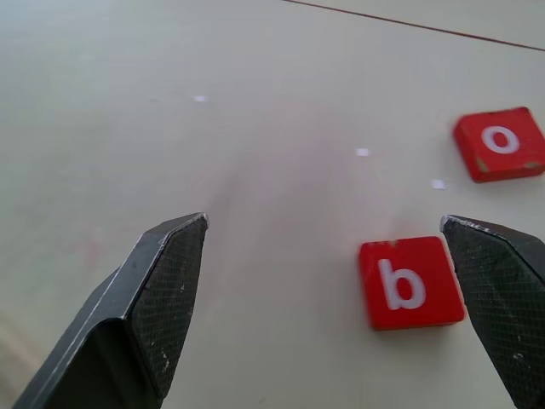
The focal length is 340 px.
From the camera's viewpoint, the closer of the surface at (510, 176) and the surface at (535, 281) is the surface at (535, 281).
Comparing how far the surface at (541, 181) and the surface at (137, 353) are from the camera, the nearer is the surface at (137, 353).
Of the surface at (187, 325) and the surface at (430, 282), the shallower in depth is the surface at (187, 325).
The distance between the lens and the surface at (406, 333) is 5 in.
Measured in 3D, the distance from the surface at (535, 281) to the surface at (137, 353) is 3 in.
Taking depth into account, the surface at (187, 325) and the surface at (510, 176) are 6 in apart.
